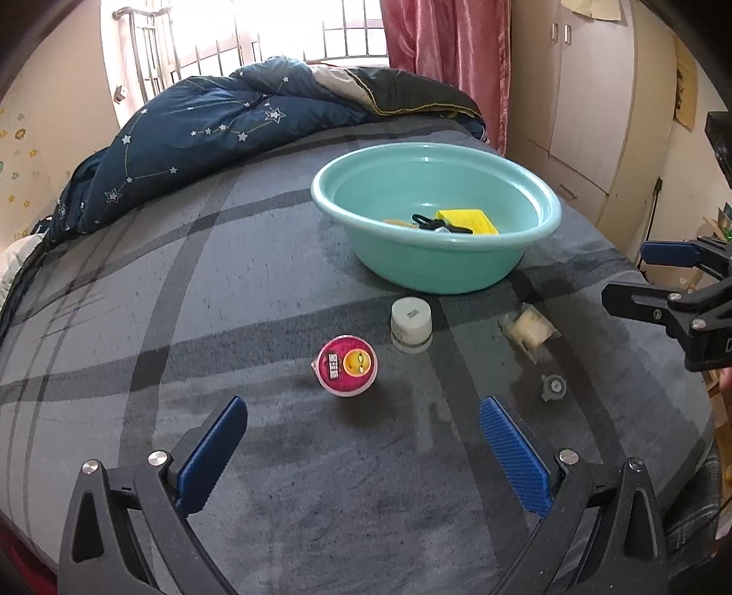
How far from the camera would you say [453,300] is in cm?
26.5

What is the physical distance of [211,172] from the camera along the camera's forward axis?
59.3cm

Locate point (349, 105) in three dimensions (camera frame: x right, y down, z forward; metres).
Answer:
(-0.032, -0.593, 0.634)

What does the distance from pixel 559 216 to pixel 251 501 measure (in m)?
0.346

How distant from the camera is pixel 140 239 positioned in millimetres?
444

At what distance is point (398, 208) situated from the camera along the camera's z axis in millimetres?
374

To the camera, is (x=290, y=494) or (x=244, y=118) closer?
(x=290, y=494)

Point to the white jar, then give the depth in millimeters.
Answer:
[411,324], 216 millimeters

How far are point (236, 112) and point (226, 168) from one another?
6.28 inches

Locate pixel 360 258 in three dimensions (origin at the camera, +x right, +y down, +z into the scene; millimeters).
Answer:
(-1, -60, 291)

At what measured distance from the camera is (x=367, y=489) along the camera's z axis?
0.164 metres

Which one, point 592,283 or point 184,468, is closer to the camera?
point 184,468

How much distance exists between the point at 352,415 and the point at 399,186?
31.4cm

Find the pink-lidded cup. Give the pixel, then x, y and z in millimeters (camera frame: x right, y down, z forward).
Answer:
[347, 365], at (-10, 36, 207)

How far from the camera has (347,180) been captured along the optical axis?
0.323 metres

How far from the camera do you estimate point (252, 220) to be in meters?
0.405

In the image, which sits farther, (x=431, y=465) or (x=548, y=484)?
(x=431, y=465)

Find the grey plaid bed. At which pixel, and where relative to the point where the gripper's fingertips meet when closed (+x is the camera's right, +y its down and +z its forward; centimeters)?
(183,321), offset (-20.5, -2.9, 15.0)

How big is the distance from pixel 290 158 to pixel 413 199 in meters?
0.377

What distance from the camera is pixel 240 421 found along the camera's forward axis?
4.01 inches
